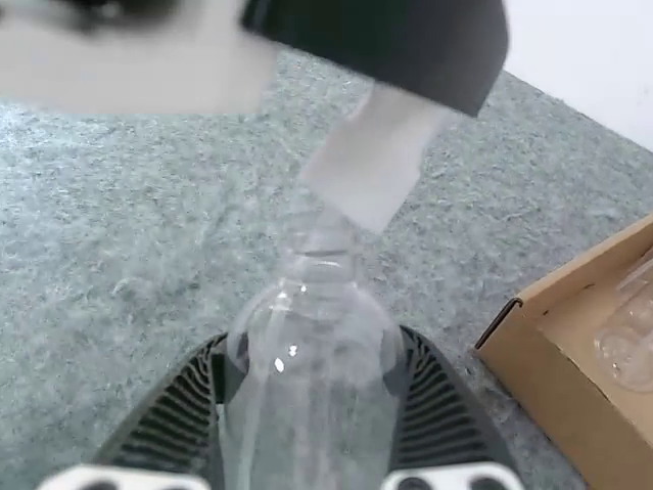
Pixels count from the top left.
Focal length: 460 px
**Question:** Less than 60 centimetres from the camera: is that where the point at 270,180 is?
**Answer:** Yes.

**Question:** The point at 185,399: more than 13 centimetres from the lens or not?
**Answer:** No.

**Question:** How long would a straight line from the point at 591,104 to the point at 144,159 be in cm?
**Answer:** 36.7 centimetres.

**Question:** Which has the larger distance to the camera, the point at 524,90 or the point at 144,159?
**Answer:** The point at 524,90.

